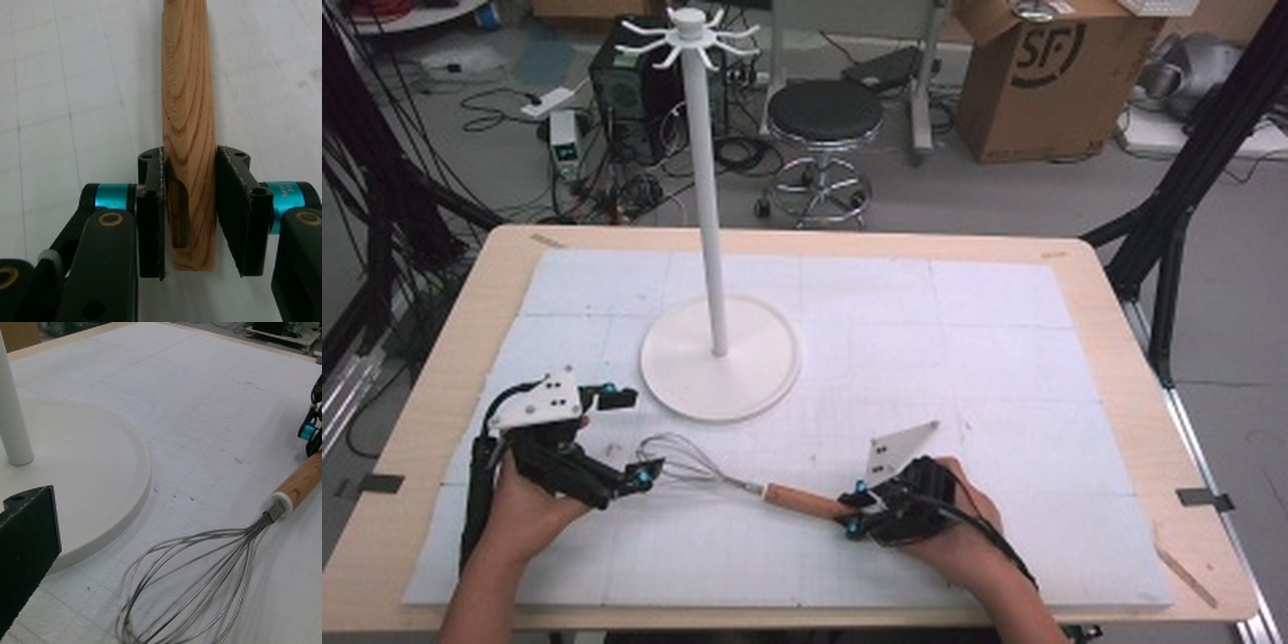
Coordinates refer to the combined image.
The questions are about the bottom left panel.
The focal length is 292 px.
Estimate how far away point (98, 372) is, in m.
0.407
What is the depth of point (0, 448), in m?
0.238
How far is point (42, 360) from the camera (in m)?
0.415
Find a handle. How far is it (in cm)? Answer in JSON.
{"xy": [303, 477], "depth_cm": 24.0}
